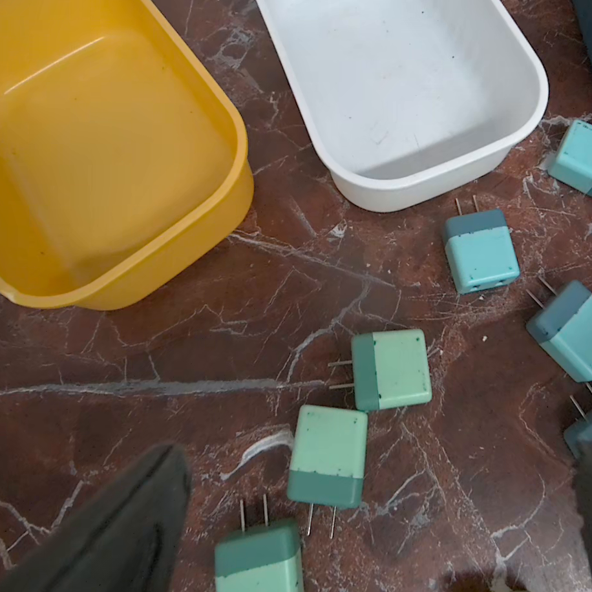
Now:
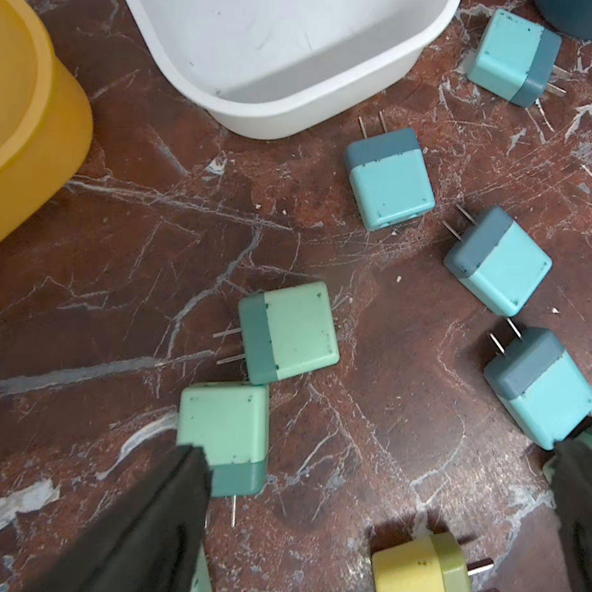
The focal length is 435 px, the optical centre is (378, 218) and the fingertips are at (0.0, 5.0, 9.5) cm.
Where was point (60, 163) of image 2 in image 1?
[231, 218]
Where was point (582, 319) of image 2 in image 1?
out of view
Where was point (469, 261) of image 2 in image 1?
[550, 325]
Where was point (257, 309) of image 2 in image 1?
[366, 344]
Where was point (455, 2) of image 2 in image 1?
[540, 112]
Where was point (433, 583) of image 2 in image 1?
out of view
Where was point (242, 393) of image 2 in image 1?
[349, 415]
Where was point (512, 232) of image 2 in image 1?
[590, 302]
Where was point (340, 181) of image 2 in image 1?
[436, 250]
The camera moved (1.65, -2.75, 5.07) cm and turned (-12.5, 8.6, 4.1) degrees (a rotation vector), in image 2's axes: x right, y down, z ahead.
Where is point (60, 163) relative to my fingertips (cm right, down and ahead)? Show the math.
Same point in image 1: (231, 218)
Lens distortion: small
Without the rotation = (231, 218) rotated by (12.5, -8.6, -4.1) degrees = (146, 132)
Parallax in x = 146 - 60 = 86 px
Pixels from centre = 146 - 378 = -232 px
Depth = (focal length × move right - pixels from centre × move ahead) / parallax = (435 × 1.65 - (-232) × 5.07) / 86 = (717.75 - (-1176.24)) / 86 = 1893.99 / 86 = 22.0 cm
Right of the camera = (x - centre x) × depth / focal length = (60 - 378) × 22.0 / 435 = -16.1 cm
Down from the camera = (y - centre y) × depth / focal length = (163 - 218) × 22.0 / 435 = -2.8 cm
From the fingertips = (right, down, depth) - fingertips = (-16.1, -2.8, 22.0) - (0.0, 5.0, 9.5) = (-16.1, -7.8, 12.5) cm
Would the fingertips close on that exact spot? no
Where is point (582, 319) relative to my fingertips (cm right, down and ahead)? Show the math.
Same point in image 1: out of view, so can't triangulate
Depth ≈ 26.8 cm
Right of the camera ≈ 12.6 cm
Down from the camera ≈ 5.8 cm
From the fingertips = (right, down, depth) - fingertips = (12.6, 5.8, 26.8) - (0.0, 5.0, 9.5) = (12.6, 0.8, 17.3) cm
Would the fingertips close on that exact spot? no
